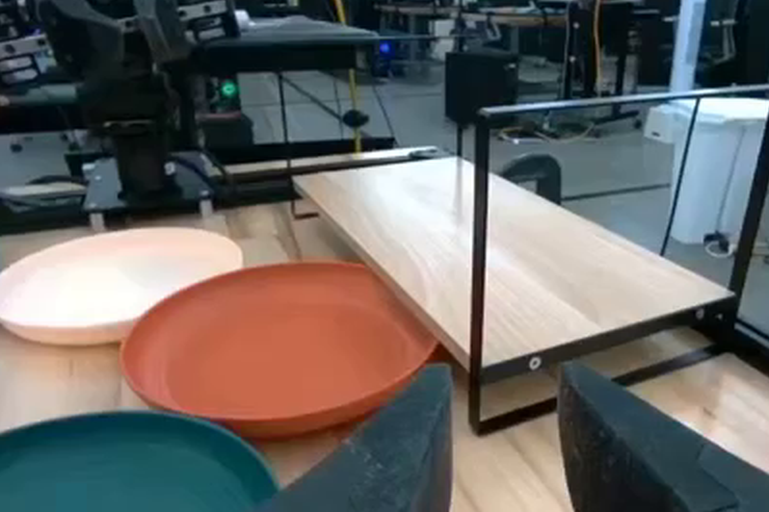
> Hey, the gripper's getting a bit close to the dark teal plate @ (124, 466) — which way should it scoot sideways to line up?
Left.
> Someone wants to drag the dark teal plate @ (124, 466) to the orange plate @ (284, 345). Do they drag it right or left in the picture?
Right.
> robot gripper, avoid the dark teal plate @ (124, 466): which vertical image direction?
Up.
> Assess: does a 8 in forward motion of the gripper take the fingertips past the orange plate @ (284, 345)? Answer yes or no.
No.
